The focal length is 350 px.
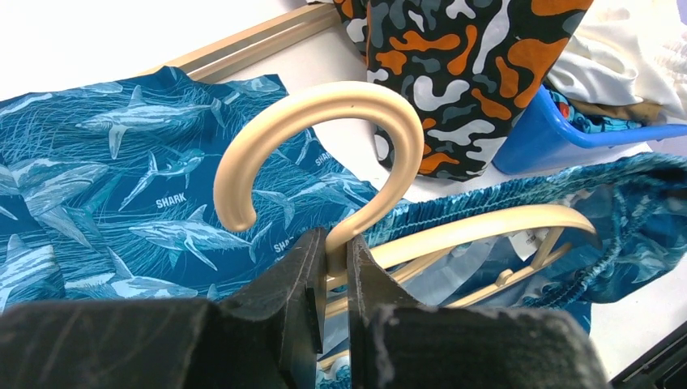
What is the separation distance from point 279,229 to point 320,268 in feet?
0.784

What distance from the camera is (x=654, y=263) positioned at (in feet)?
0.787

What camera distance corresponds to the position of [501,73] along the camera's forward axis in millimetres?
292

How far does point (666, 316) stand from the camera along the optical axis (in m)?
0.472

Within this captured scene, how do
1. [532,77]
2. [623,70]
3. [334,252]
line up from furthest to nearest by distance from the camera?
[623,70], [532,77], [334,252]

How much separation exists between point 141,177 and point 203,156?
0.059 m

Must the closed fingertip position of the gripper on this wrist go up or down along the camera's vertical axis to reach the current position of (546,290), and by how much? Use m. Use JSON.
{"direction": "down", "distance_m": 0.049}

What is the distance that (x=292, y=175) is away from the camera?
1.193 ft

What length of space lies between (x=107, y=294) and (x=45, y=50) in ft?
0.860

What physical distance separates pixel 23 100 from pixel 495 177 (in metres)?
0.509

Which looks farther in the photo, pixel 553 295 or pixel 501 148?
pixel 501 148

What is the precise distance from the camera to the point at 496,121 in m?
0.332

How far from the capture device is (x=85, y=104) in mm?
295

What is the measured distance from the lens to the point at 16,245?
0.860ft

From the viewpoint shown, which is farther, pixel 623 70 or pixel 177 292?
pixel 623 70

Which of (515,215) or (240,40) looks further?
(240,40)

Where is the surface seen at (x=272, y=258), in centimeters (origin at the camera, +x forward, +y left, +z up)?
(32.2, 6.9, -5.4)

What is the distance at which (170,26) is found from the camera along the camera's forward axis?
0.414 m

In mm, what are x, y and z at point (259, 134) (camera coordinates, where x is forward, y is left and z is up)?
(92, 23, 17)

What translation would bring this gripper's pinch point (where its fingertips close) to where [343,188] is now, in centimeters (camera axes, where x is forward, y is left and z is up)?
(21.4, 0.1, 2.7)

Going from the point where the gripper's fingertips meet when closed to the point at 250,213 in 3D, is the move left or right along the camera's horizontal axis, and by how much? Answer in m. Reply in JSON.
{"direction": "left", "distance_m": 0.025}

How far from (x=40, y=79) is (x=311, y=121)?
383 millimetres

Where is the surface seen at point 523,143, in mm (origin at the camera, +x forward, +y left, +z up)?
(430, -216, 68)

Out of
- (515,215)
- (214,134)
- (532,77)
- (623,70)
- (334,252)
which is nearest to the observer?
(334,252)

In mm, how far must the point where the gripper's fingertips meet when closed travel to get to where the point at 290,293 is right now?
69

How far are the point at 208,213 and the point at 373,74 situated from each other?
0.237 metres

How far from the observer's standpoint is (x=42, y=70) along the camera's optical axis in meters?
0.337
